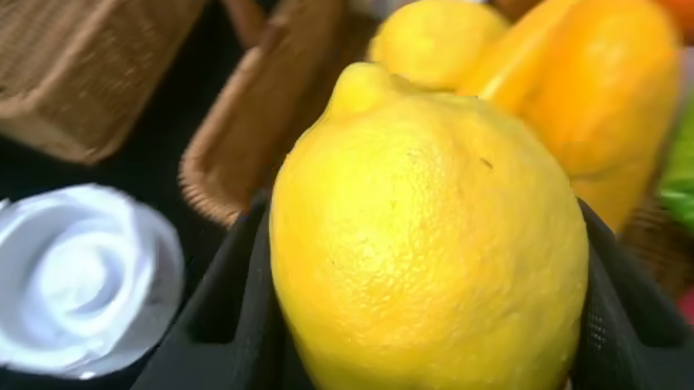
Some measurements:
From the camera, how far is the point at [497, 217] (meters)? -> 0.078 metres
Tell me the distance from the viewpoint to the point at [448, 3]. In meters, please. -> 0.244 metres
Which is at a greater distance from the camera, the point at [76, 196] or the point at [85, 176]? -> The point at [85, 176]
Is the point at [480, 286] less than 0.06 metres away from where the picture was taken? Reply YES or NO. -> NO
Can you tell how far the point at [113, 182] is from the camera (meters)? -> 0.302 metres
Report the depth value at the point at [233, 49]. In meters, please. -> 0.322 metres
